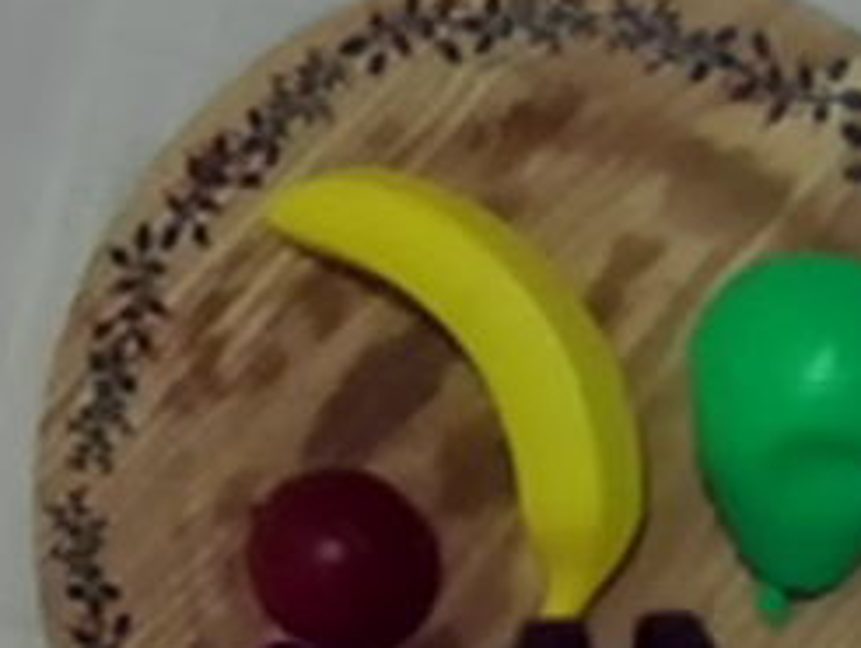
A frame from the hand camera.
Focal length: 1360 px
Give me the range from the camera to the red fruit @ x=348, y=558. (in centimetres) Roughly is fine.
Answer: 36
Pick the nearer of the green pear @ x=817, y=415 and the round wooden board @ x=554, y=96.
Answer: green pear
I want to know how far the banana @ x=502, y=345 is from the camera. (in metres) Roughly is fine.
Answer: 0.36
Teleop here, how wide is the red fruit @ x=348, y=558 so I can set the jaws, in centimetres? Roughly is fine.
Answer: 6
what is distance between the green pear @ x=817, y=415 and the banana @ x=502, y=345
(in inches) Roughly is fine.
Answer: 3
